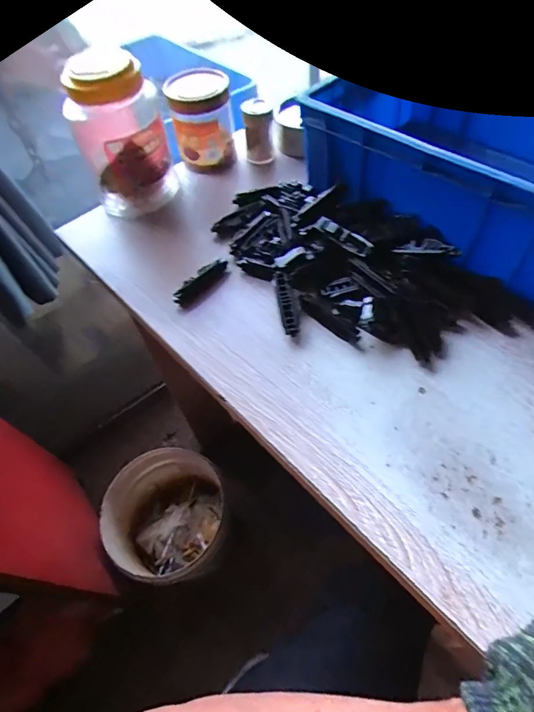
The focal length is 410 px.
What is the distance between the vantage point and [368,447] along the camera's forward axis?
36.4 centimetres

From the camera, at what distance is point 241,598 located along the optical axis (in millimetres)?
1031

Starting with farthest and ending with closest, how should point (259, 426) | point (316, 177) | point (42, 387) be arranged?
point (42, 387)
point (316, 177)
point (259, 426)

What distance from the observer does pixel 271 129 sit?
0.60 meters

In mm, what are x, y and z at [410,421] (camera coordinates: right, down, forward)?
(130, 59, 372)

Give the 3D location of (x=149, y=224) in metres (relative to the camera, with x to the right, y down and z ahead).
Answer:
(-0.167, -0.186, 0.583)

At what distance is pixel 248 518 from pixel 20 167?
3.190 ft

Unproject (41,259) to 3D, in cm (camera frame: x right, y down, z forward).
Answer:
(-36.8, -15.8, 67.1)

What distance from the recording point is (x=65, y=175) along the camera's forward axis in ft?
3.47

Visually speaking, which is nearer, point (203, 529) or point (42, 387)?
point (203, 529)

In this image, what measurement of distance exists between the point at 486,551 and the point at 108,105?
632 mm

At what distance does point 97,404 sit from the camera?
3.975 ft

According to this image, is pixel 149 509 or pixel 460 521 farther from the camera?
pixel 149 509

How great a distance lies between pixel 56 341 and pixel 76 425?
245 millimetres

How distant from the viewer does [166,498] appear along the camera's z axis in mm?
1034

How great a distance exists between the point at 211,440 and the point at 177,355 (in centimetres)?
72.6

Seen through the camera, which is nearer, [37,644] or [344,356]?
[344,356]

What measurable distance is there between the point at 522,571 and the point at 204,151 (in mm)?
604

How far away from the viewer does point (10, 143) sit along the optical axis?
80.8cm

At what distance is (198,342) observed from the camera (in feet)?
1.44

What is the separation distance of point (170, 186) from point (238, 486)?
0.79m

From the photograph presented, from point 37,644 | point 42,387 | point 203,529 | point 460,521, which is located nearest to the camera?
point 460,521

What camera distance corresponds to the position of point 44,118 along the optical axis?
951mm
